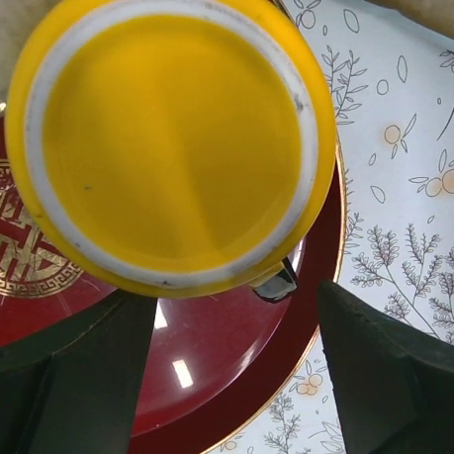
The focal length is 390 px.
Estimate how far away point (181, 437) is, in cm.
22.2
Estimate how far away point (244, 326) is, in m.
0.212
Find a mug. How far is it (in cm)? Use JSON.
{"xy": [170, 128], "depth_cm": 9.0}
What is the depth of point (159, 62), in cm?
8.5
